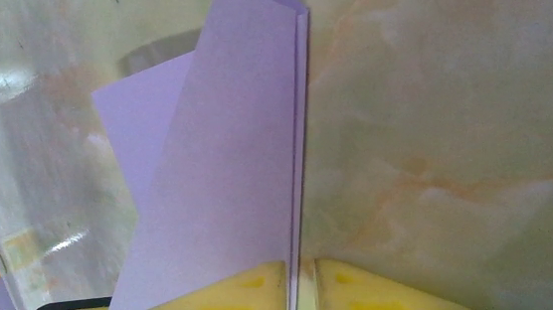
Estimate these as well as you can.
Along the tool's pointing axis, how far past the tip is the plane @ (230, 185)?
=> 0.5 centimetres
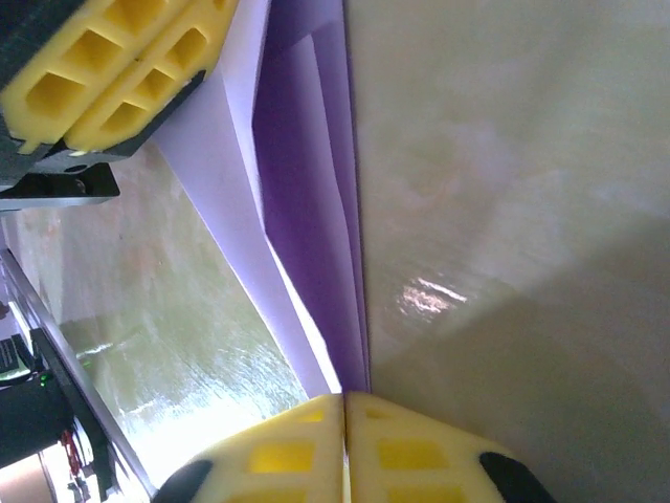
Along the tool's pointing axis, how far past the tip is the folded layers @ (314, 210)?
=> 1.8 centimetres
